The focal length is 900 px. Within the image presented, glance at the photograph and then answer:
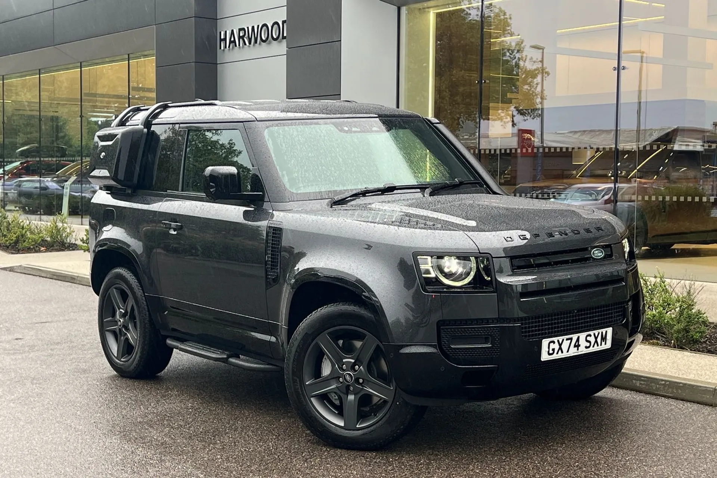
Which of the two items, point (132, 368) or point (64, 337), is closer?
point (132, 368)

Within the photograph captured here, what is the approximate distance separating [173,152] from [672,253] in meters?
9.02

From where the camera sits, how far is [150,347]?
6715 millimetres

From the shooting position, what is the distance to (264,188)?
5.55 m

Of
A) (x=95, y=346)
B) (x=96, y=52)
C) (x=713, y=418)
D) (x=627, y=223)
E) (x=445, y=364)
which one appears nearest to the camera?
(x=445, y=364)

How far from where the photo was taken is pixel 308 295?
528 cm

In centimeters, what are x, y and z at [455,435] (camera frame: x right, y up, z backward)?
(57, -117, -537)

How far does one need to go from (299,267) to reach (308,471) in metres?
1.13

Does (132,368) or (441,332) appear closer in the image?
(441,332)

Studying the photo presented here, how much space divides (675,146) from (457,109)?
3.95 metres

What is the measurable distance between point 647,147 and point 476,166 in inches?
298

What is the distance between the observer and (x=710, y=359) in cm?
714

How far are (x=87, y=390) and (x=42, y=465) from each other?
1.80m

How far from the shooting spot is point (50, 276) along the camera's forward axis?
1429cm

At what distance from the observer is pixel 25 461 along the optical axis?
4941 millimetres

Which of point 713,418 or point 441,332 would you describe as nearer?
point 441,332

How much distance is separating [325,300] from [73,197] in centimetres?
2167

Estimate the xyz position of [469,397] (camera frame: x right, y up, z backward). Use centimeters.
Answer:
(57, -82, -468)

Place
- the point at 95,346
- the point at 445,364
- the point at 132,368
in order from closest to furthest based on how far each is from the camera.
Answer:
the point at 445,364
the point at 132,368
the point at 95,346

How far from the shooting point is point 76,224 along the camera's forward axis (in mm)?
24891

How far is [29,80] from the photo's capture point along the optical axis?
90.9 feet

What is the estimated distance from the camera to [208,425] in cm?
566

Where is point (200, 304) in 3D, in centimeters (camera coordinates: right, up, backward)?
(-105, -44, -601)
